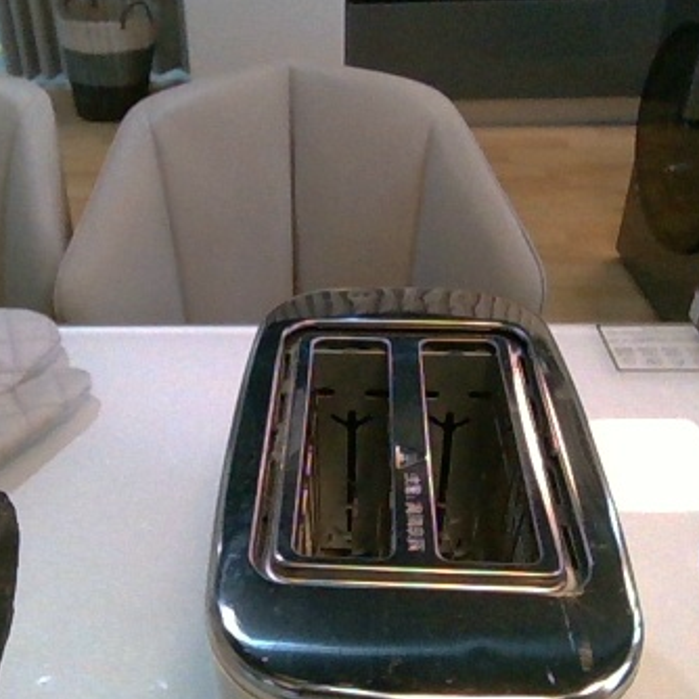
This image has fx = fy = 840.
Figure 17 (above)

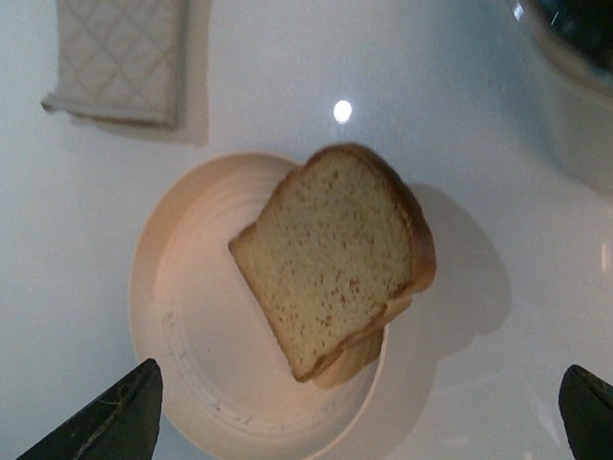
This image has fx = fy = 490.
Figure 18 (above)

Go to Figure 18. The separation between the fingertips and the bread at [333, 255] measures 189 mm.
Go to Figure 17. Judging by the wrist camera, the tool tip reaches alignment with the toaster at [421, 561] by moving down.
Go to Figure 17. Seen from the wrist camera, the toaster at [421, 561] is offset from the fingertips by 39 mm to the right.
